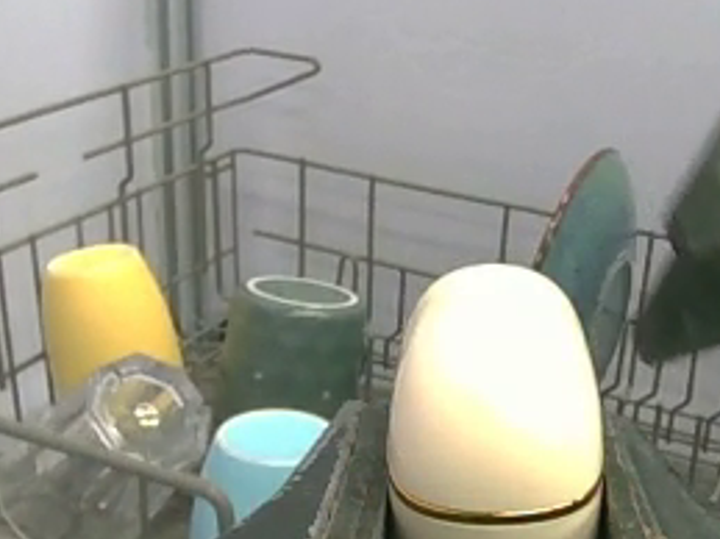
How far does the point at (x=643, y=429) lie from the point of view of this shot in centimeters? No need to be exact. Estimated at 78 cm.
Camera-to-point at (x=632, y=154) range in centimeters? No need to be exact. Close to 77 cm.
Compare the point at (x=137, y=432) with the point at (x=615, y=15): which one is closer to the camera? The point at (x=137, y=432) sits closer.
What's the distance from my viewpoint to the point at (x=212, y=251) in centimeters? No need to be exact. The point at (x=212, y=251) sits about 93 cm away.
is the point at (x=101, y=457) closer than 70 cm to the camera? yes
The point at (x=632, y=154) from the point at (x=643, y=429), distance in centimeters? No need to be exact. Just about 20 cm.
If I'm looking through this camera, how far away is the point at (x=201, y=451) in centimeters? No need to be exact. The depth is 56 cm.
